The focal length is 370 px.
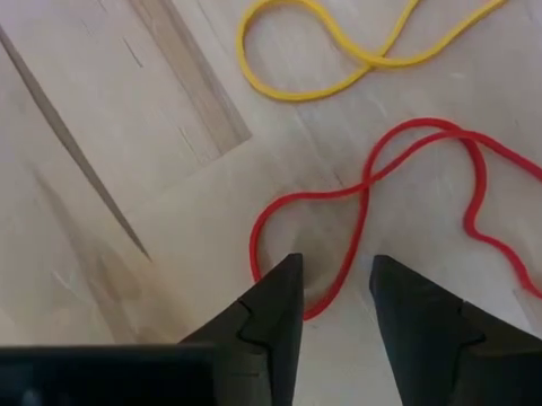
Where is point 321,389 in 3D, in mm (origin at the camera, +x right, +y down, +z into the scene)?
(12, 45, 86)

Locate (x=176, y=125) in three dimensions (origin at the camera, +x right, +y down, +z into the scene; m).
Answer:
(-0.021, -0.017, 0.085)

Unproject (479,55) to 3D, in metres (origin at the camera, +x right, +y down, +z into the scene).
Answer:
(0.049, -0.035, 0.081)

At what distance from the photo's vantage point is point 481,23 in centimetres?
8.1

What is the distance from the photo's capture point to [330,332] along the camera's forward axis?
0.083m

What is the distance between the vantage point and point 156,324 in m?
0.089

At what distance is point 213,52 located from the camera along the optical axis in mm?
83

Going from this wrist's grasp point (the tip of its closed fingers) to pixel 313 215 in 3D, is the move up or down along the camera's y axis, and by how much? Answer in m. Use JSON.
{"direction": "up", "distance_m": 0.017}

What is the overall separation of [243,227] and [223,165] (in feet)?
0.049

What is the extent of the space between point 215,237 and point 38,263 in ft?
0.132

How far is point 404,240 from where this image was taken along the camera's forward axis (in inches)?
3.18

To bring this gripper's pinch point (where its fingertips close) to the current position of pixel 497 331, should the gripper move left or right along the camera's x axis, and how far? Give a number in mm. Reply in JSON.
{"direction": "right", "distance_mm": 18}

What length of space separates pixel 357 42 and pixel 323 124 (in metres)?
0.021

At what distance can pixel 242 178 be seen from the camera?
3.36 inches

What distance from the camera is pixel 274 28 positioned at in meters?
0.082

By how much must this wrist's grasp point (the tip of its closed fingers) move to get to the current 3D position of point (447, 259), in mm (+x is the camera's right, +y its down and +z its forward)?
(20, -7, -27)

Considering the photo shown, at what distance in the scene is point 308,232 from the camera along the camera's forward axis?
8.2 centimetres

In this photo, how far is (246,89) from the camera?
0.274 feet

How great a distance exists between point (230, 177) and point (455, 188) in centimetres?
5.1

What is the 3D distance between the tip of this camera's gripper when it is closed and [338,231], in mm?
30

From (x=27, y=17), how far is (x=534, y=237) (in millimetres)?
123
